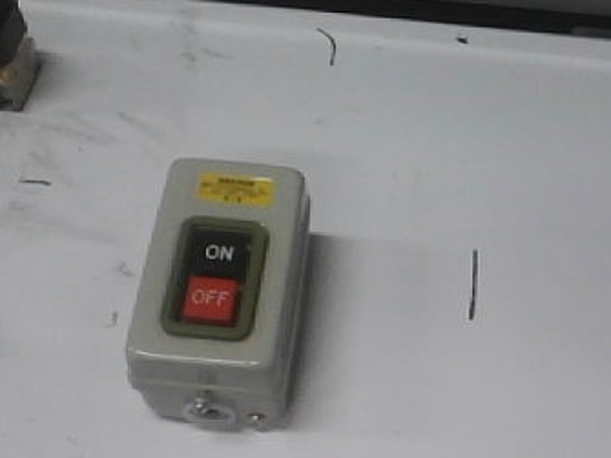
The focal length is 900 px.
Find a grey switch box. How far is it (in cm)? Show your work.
Pixel: (219, 298)
Edge pixels: (199, 424), (237, 162)
Size in pixels = sqrt((237 - 199)^2 + (424 - 162)^2) = 265 px
Actual size ≈ 10.6 cm
Distance from the camera = focal length * actual size / size in pixels = 900 * 10.6 / 265 = 36.0 cm
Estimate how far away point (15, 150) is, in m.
0.43
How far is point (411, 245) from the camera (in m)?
0.41
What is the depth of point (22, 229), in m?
0.40
